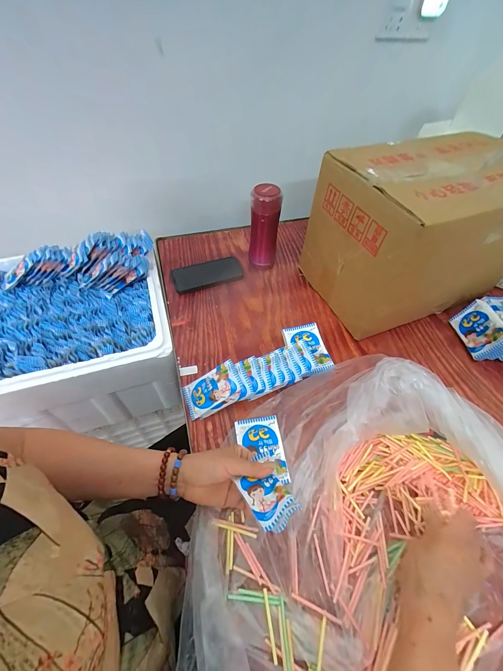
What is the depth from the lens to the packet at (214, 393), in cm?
48.5
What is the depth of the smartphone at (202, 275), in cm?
67.7
